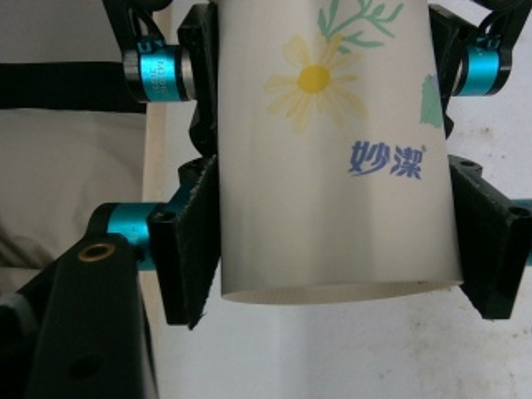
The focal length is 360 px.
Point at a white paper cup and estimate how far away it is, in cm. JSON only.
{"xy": [339, 230], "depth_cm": 5.8}
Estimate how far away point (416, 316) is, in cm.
20.4
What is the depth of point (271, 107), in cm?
6.5
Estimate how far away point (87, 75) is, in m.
0.461
